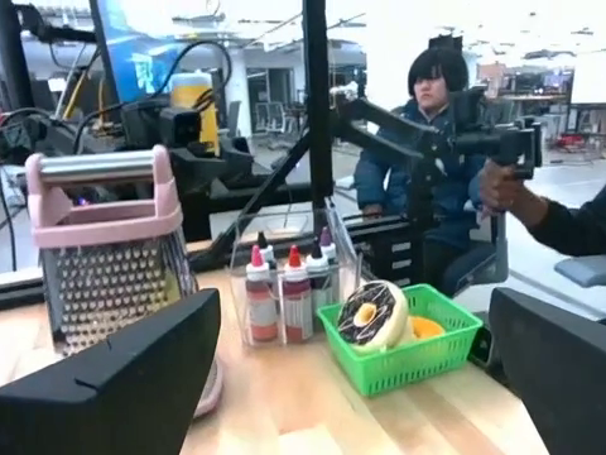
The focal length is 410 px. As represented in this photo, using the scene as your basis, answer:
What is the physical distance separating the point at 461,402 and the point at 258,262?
10.70 inches

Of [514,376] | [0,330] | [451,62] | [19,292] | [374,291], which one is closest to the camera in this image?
[514,376]

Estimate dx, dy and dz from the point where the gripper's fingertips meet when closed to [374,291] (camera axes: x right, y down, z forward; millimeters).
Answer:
(61, 48, 324)

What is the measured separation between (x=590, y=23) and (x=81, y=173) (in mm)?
5251

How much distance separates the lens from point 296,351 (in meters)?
0.497

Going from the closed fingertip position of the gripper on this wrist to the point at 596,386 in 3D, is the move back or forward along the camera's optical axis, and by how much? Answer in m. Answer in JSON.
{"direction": "back", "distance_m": 0.040}

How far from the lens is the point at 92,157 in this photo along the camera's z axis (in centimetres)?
35.3

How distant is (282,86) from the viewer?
3.985 meters

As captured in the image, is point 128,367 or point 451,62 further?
point 451,62

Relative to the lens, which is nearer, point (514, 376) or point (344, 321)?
point (514, 376)

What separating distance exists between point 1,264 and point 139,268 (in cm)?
353.9

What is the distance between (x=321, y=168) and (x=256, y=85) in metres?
3.459

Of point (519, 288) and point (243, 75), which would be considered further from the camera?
point (243, 75)

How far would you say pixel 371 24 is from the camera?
3.763 m

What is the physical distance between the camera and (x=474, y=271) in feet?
4.990

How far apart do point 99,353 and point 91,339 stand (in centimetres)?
32.6

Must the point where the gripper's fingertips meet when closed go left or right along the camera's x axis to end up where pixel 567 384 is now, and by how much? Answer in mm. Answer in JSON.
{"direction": "right", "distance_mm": 36}

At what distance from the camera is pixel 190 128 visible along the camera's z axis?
0.589 meters

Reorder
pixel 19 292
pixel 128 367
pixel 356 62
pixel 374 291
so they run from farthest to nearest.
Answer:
pixel 356 62, pixel 19 292, pixel 374 291, pixel 128 367

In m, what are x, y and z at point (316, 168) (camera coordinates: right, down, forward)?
(0.026, -0.109, 0.766)

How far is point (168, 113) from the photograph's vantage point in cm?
58.7

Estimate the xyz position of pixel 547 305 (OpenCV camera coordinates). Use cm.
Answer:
(5.6, 1.8, 9.0)

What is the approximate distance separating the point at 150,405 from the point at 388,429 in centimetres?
35.2

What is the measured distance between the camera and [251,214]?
75.3cm

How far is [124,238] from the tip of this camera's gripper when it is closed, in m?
0.280

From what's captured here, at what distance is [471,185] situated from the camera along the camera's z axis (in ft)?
4.447

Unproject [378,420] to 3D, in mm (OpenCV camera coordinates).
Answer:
(71, 183, 381)
